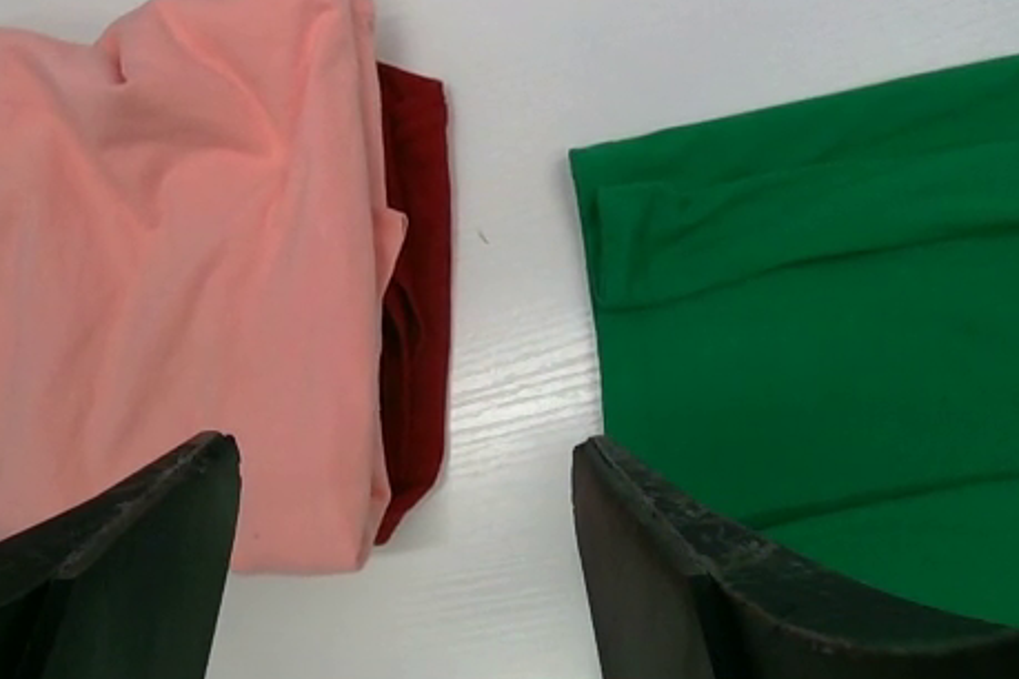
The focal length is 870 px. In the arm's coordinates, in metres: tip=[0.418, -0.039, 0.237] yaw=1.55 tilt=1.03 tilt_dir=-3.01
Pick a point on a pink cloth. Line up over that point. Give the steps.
Pink cloth: pixel (123, 245)
Where the gripper would land: (553, 454)
Gap right in the image ≈ -0.175 m
Gap up in the image ≈ 0.088 m
Image right, in the arm's axes = (cos(yaw), sin(yaw)) = (cos(1.55), sin(1.55)) = (0.021, 1.000)
Image up, in the arm's axes = (-sin(yaw), cos(yaw)) = (-1.000, 0.021)
Move = gap right × image right + gap up × image up = -0.175 × (0.021, 1.000) + 0.088 × (-1.000, 0.021) = (-0.092, -0.173) m
Goal = tip + move = (0.418, -0.039) + (-0.092, -0.173) = (0.326, -0.212) m
Distance to move = √((-0.092)² + (-0.173)²) = 0.196 m
Already lined up (within 0.02 m)? 0.196 ≥ 0.02, so no
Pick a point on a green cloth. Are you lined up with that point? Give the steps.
Green cloth: pixel (862, 294)
Where the gripper would land: (553, 454)
Gap right in the image ≈ 0.122 m
Gap up in the image ≈ 0.061 m
Image right, in the arm's axes = (cos(yaw), sin(yaw)) = (cos(1.55), sin(1.55)) = (0.021, 1.000)
Image up, in the arm's axes = (-sin(yaw), cos(yaw)) = (-1.000, 0.021)
Move = gap right × image right + gap up × image up = 0.122 × (0.021, 1.000) + 0.061 × (-1.000, 0.021) = (-0.058, 0.123) m
Goal = tip + move = (0.418, -0.039) + (-0.058, 0.123) = (0.360, 0.084) m
Distance to move = √((-0.058)² + 0.123²) = 0.136 m
Lined up (within 0.02 m)? 0.136 ≥ 0.02, so no
